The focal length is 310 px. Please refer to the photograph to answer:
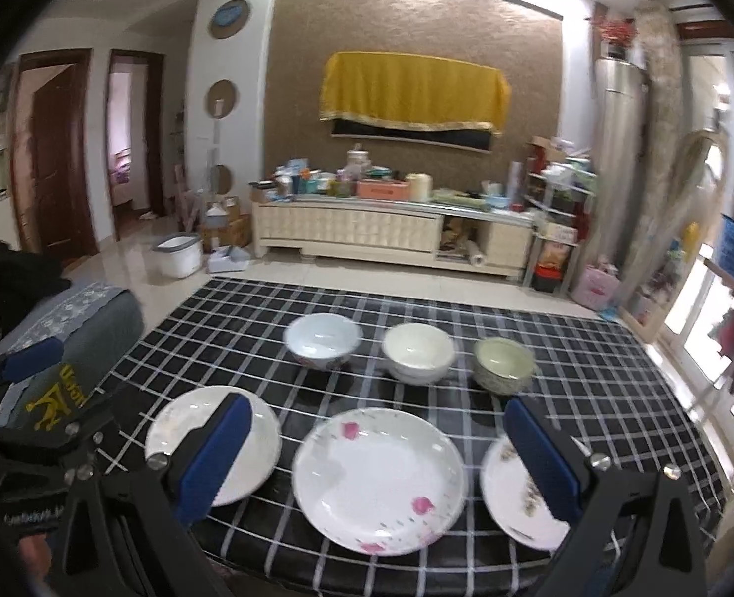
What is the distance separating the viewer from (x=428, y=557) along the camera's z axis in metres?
0.22

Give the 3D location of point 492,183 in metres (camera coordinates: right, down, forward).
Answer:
(0.829, -0.776, 1.810)

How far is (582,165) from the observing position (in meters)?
1.36

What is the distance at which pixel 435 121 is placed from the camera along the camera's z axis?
1.66 m

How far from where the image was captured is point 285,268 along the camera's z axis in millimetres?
1810

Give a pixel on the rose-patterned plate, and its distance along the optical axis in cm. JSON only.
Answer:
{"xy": [379, 479], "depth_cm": 30.7}

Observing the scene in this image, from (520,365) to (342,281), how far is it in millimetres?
1322

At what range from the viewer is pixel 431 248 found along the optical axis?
179.7cm

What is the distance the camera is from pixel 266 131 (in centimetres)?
186.0

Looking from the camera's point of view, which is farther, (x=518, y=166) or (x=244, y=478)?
(x=518, y=166)

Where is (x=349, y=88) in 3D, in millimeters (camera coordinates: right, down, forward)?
(-122, -1328, 1596)

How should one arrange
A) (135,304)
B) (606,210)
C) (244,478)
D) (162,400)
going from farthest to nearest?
(606,210) → (135,304) → (162,400) → (244,478)

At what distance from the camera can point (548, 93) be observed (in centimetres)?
145.0

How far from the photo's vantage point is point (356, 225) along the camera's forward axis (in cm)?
177.0

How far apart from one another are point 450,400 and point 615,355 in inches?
17.84

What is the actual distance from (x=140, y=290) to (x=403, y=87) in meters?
2.06

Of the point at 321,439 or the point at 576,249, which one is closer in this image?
the point at 321,439

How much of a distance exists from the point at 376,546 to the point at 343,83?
2.11 m
